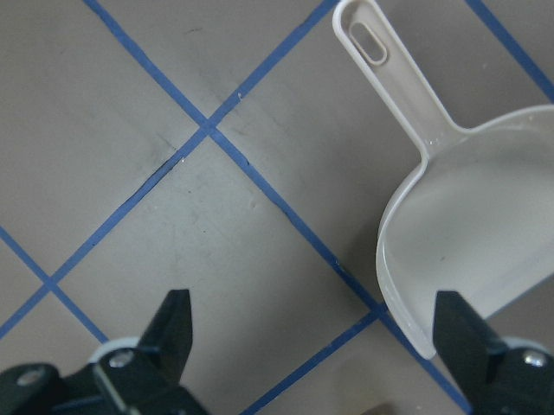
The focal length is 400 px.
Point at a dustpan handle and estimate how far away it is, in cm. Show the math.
Location: (364, 30)
Edge pixels: (374, 88), (413, 61)
Size in the image = sqrt((413 - 374)^2 + (88 - 61)^2) = 47 px
Real size ≈ 4.0 cm
Depth = focal length * real size / size in the image = 400 * 4.0 / 47 = 34.0 cm
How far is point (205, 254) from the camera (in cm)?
38.5
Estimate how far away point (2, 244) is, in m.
0.400
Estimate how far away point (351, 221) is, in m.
0.372
